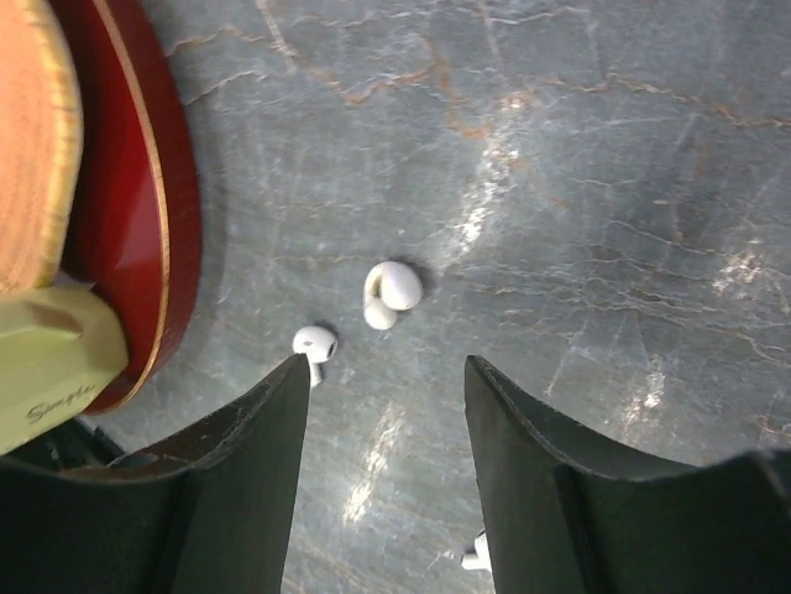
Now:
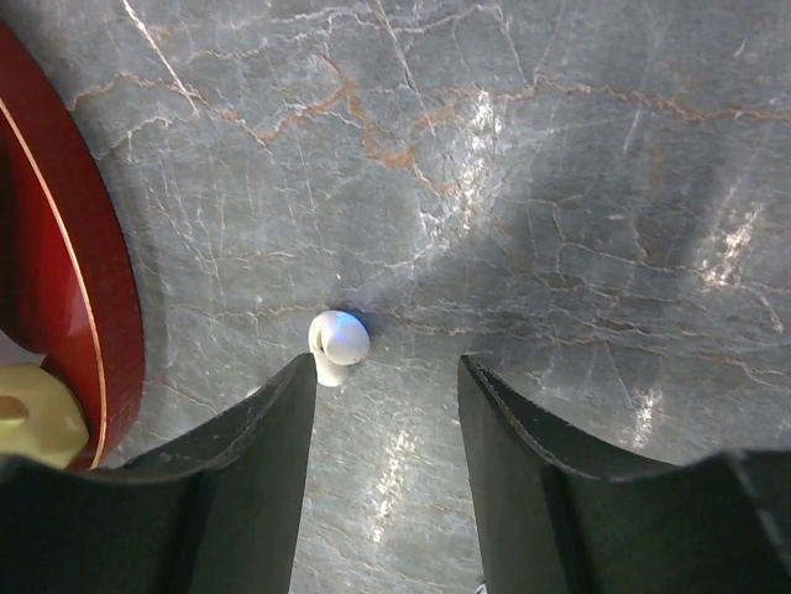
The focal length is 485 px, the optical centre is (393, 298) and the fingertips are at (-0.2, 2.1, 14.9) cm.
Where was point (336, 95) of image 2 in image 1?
[427, 70]
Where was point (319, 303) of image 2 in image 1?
[378, 255]
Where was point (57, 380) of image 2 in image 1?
[107, 306]
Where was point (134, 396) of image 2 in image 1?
[179, 328]
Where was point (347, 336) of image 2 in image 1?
[403, 285]
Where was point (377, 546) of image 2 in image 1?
[394, 484]
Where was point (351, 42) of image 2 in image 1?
[449, 25]
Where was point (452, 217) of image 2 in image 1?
[516, 188]
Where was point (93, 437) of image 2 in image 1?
[135, 362]
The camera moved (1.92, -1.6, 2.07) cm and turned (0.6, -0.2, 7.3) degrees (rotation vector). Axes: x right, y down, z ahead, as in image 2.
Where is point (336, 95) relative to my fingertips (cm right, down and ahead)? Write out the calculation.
In image 1: (427, 70)
Lens distortion: small
Without the rotation = (427, 70) rotated by (-0.6, 0.2, -7.3) degrees = (400, 74)
Parallax in x = 400 - 336 = 64 px
Pixels from centre = 400 - 393 = 7 px
Depth = (focal length * move right - pixels from centre * move ahead) / parallax = (485 * 1.92 - 7 * 2.07) / 64 = (931.2 - 14.49) / 64 = 916.71 / 64 = 14.3 cm
Right of the camera = (x - centre x) * depth / focal length = (336 - 393) * 14.3 / 485 = -1.7 cm
Down from the camera = (y - centre y) * depth / focal length = (95 - 298) * 14.3 / 485 = -6.0 cm
From the fingertips = (right, down, depth) - fingertips = (-1.7, -6.0, 14.3) - (-0.2, 2.1, 14.9) = (-1.5, -8.1, -0.6) cm
Between the fingers? no
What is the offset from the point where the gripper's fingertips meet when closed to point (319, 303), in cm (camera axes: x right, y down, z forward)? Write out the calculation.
In image 1: (378, 255)
Lens distortion: small
Without the rotation = (378, 255) rotated by (-0.6, 0.2, -7.3) degrees = (375, 262)
Parallax in x = 375 - 319 = 56 px
Pixels from centre = 375 - 393 = -18 px
Depth = (focal length * move right - pixels from centre * move ahead) / parallax = (485 * 1.92 - (-18) * 2.07) / 56 = (931.2 - (-37.26)) / 56 = 968.46 / 56 = 17.3 cm
Right of the camera = (x - centre x) * depth / focal length = (319 - 393) * 17.3 / 485 = -2.6 cm
Down from the camera = (y - centre y) * depth / focal length = (303 - 298) * 17.3 / 485 = 0.2 cm
From the fingertips = (right, down, depth) - fingertips = (-2.6, 0.2, 17.3) - (-0.2, 2.1, 14.9) = (-2.4, -1.9, 2.4) cm
Between the fingers? no
